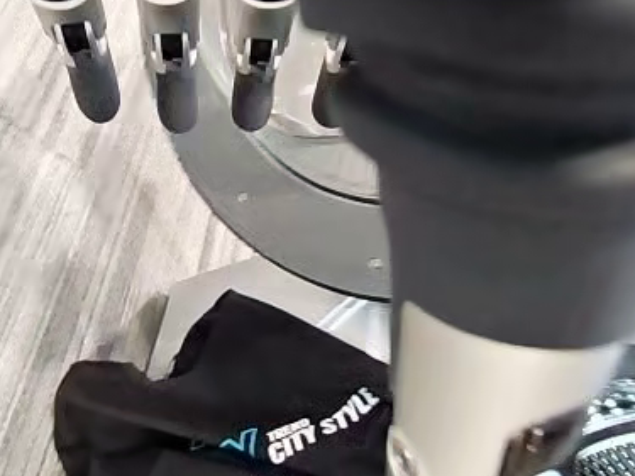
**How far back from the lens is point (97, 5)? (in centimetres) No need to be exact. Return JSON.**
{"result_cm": 13}

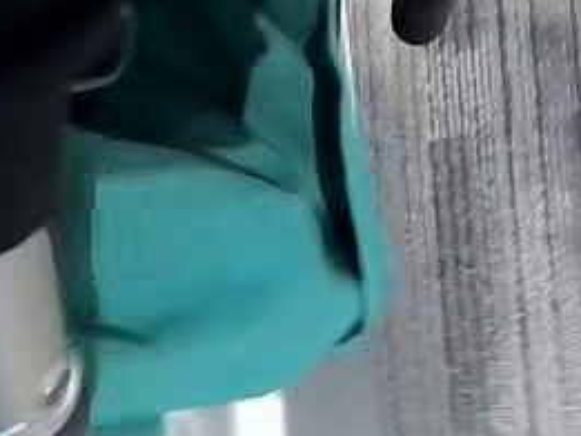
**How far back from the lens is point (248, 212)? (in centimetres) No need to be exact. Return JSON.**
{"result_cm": 15}

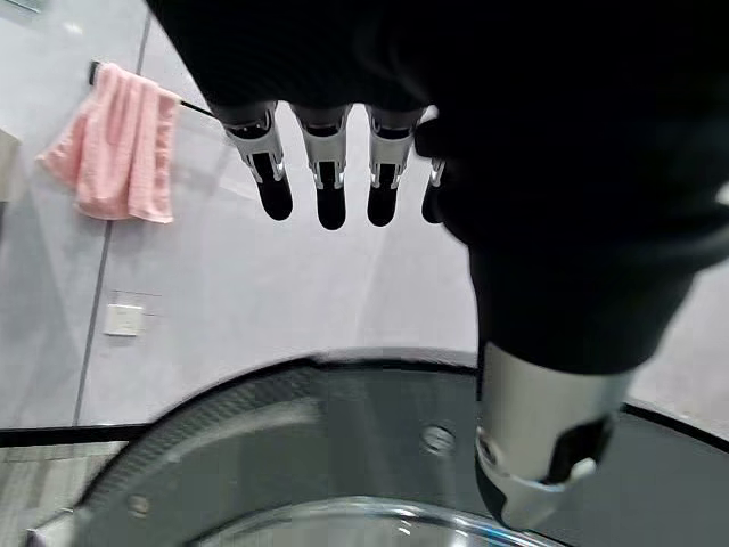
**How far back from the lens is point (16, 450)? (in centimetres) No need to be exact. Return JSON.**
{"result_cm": 77}

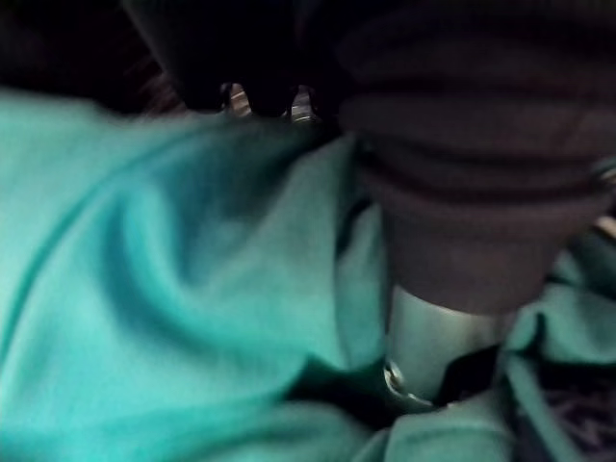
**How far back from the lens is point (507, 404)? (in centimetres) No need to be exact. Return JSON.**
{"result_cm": 7}

